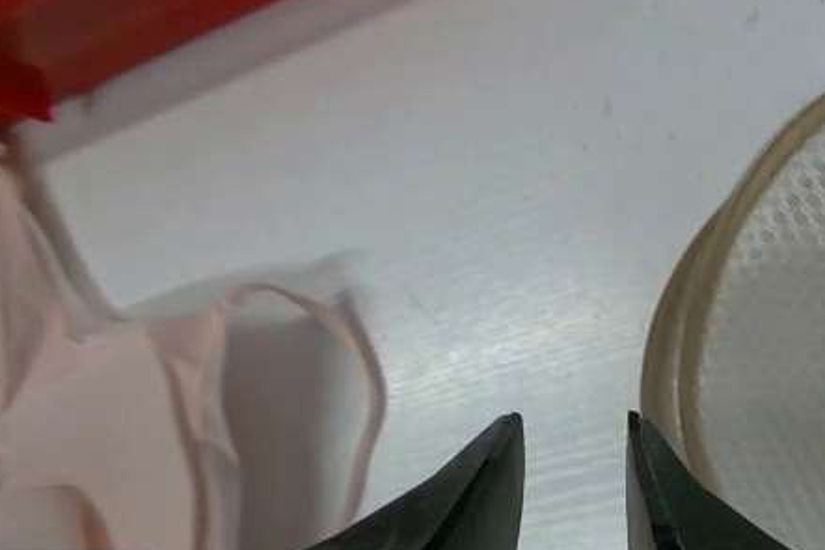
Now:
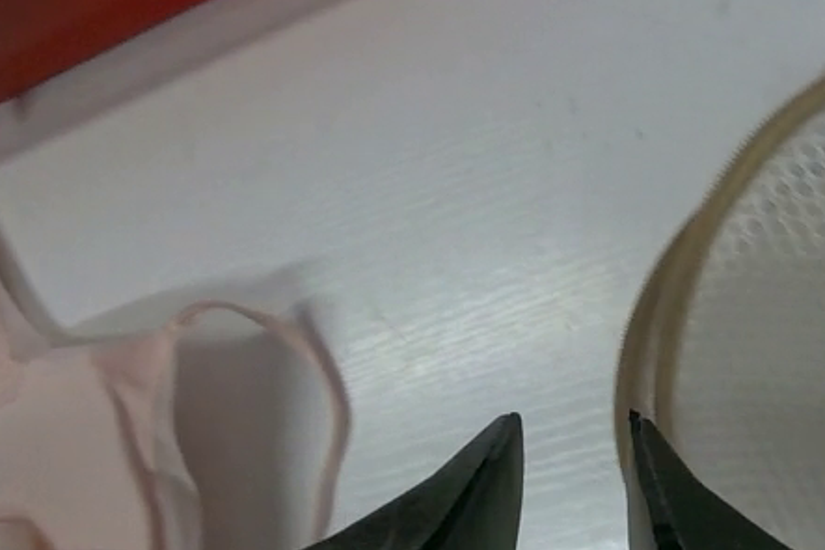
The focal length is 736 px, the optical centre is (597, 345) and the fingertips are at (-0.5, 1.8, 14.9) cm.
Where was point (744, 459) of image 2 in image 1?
[764, 441]
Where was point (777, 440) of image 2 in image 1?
[795, 423]
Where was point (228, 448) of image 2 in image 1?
[269, 427]
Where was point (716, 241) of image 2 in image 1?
[741, 231]
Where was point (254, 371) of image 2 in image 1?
[297, 352]
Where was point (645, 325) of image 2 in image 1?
[672, 312]
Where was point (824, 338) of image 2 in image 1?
out of view
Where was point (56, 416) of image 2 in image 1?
[112, 388]
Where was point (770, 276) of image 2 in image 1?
[792, 265]
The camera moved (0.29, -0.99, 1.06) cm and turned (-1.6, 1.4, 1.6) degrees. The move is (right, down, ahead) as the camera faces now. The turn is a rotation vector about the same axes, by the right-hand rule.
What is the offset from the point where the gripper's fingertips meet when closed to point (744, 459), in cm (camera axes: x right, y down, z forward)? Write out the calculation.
Same point in image 1: (764, 441)
Lens distortion: small
With the camera's turn undone = (764, 441) rotated by (1.6, -1.4, -1.6) degrees = (747, 415)
Shift in y = 415 − 459 = -44 px
Pixels from centre = 415 − 345 = 70 px
Depth = (focal length × move down − pixels from centre × move ahead) / shift = (736 × (-0.99) − 70 × 1.06) / (-44) = (-728.64 − 74.2) / (-44) = -802.84 / (-44) = 18.2 cm
Right of the camera = (x − centre x) × depth / focal length = (744 − 597) × 18.2 / 736 = 3.6 cm
Down from the camera = (y − centre y) × depth / focal length = (459 − 345) × 18.2 / 736 = 2.8 cm
Offset = (right, down, depth) − fingertips = (3.6, 2.8, 18.2) − (-0.5, 1.8, 14.9) = (4.1, 1.0, 3.3) cm
Between the fingers? no
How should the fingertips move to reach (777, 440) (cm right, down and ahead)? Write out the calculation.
Same point in image 1: (795, 423)
Lens distortion: small
With the camera's turn undone = (795, 423) rotated by (1.6, -1.4, -1.6) degrees = (777, 397)
Shift in y = 397 − 440 = -43 px
Pixels from centre = 397 − 345 = 52 px
Depth = (focal length × move down − pixels from centre × move ahead) / shift = (736 × (-0.99) − 52 × 1.06) / (-43) = (-728.64 − 55.12) / (-43) = -783.76 / (-43) = 18.2 cm
Right of the camera = (x − centre x) × depth / focal length = (777 − 597) × 18.2 / 736 = 4.5 cm
Down from the camera = (y − centre y) × depth / focal length = (440 − 345) × 18.2 / 736 = 2.3 cm
Offset = (right, down, depth) − fingertips = (4.5, 2.3, 18.2) − (-0.5, 1.8, 14.9) = (5.0, 0.5, 3.3) cm
Between the fingers? no
